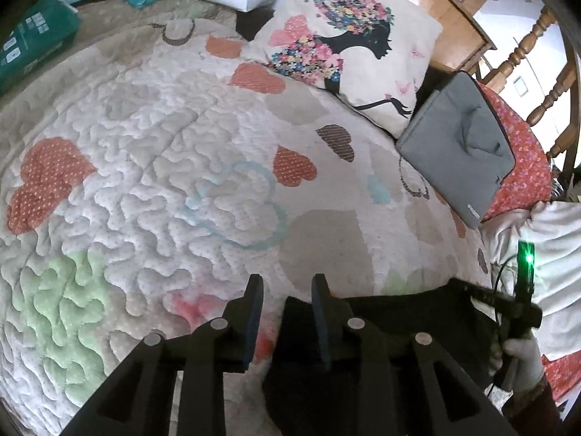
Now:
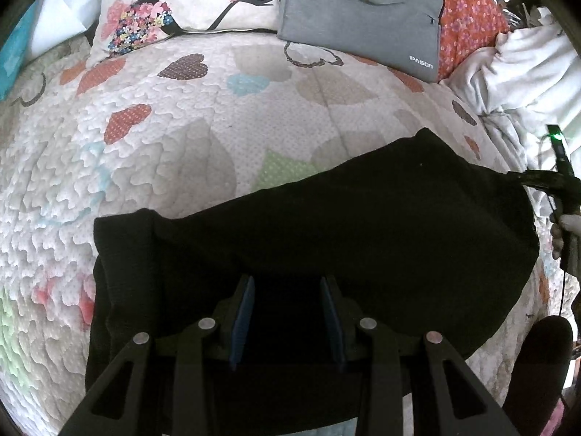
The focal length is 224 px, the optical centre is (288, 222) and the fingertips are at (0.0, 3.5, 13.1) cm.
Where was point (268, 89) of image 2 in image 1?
[390, 205]
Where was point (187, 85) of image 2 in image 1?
[340, 164]
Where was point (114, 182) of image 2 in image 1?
[292, 234]
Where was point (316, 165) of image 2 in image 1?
[409, 286]
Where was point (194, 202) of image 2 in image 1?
[351, 286]
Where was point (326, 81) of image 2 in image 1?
[420, 216]
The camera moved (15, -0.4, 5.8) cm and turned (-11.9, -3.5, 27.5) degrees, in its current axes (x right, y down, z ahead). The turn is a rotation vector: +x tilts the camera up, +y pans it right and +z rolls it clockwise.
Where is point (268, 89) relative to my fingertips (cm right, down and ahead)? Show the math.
In image 1: (390, 205)
Lens distortion: too large to triangulate
Estimated depth ≈ 22.4 cm
Right of the camera ≈ -2.3 cm
Down from the camera ≈ -15.2 cm
Offset = (right, down, depth) − fingertips = (-2.3, -15.2, 22.4) − (0.0, 3.5, 13.1) = (-2.3, -18.7, 9.3) cm
Between the fingers? no
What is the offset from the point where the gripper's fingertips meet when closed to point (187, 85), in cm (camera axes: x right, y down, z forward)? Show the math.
In image 1: (340, 164)
Lens distortion: too large to triangulate
Estimated depth ≈ 20.9 cm
Right of the camera ≈ -11.9 cm
Down from the camera ≈ -16.1 cm
Offset = (right, down, depth) − fingertips = (-11.9, -16.1, 20.9) − (0.0, 3.5, 13.1) = (-11.9, -19.6, 7.8) cm
Between the fingers? no
